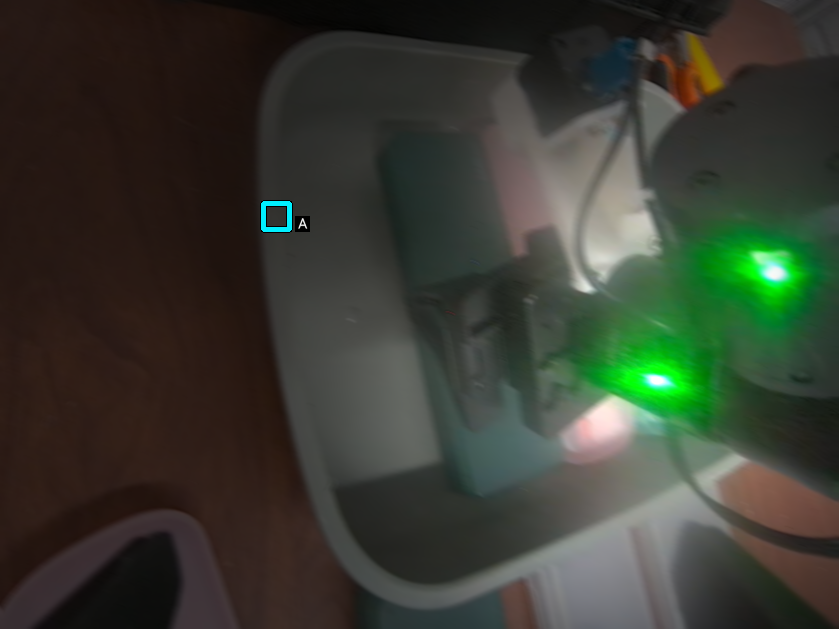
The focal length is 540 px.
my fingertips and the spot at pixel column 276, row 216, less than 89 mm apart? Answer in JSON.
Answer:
{"value": false}
